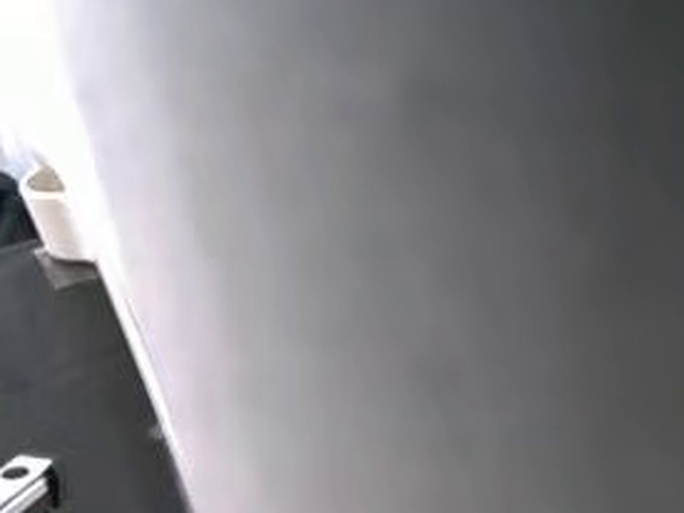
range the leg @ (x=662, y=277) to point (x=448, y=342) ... 1.0 cm
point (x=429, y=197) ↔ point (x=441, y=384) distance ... 0.9 cm
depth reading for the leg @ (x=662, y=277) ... 4.4 cm
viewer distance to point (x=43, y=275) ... 88.3 cm
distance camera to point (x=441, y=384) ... 4.8 cm
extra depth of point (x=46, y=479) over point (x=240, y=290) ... 18.9 cm
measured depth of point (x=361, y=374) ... 4.9 cm
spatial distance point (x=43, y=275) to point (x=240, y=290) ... 86.6 cm
